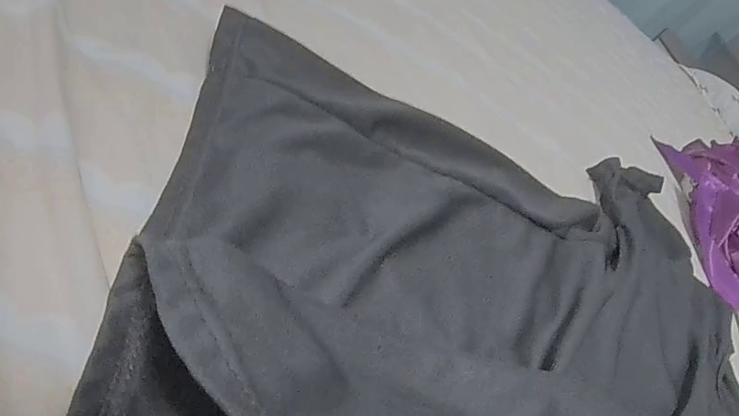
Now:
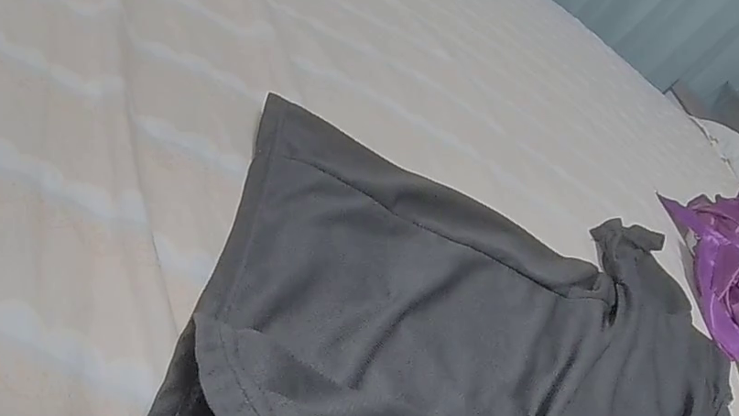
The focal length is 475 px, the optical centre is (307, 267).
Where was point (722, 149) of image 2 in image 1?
[711, 99]
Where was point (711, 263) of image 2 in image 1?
[710, 209]
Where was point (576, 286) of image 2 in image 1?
[576, 227]
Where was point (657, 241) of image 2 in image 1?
[656, 184]
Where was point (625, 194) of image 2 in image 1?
[620, 136]
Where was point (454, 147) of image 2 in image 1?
[439, 74]
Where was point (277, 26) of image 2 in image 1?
out of view
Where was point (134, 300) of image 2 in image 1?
[56, 242]
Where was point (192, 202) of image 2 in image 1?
[132, 127]
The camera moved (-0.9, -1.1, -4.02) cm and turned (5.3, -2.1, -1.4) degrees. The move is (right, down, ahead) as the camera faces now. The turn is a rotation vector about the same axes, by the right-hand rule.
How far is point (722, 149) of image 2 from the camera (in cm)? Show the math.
In image 1: (711, 99)
Lens distortion: too large to triangulate
Depth ~ 119.6 cm
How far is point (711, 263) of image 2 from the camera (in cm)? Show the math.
In image 1: (710, 209)
Lens distortion: too large to triangulate
Depth ~ 52.5 cm
